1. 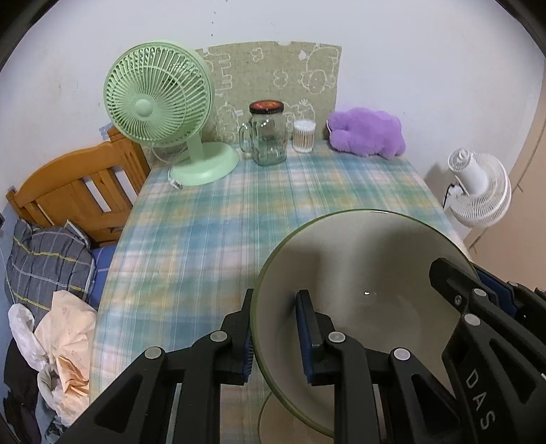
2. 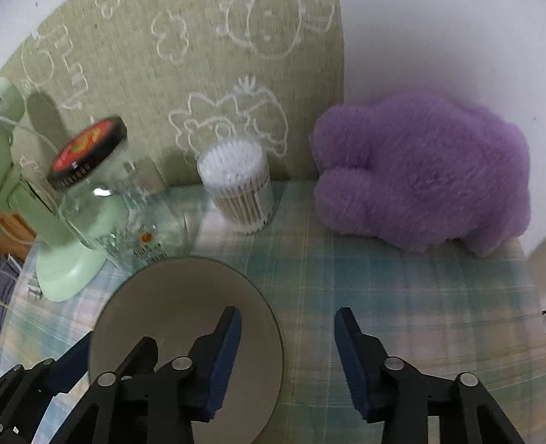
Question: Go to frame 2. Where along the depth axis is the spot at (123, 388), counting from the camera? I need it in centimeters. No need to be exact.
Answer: 6 cm

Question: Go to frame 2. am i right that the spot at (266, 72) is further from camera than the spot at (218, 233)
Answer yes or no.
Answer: No

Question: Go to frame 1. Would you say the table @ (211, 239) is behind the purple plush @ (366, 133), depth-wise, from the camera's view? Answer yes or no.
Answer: No

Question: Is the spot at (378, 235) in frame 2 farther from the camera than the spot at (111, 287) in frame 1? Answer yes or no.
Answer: No

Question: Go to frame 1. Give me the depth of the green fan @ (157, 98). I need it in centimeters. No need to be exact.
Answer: 26 cm

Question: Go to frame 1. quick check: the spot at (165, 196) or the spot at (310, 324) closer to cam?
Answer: The spot at (310, 324)

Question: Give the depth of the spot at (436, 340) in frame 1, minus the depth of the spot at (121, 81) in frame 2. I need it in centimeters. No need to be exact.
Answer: -12 cm

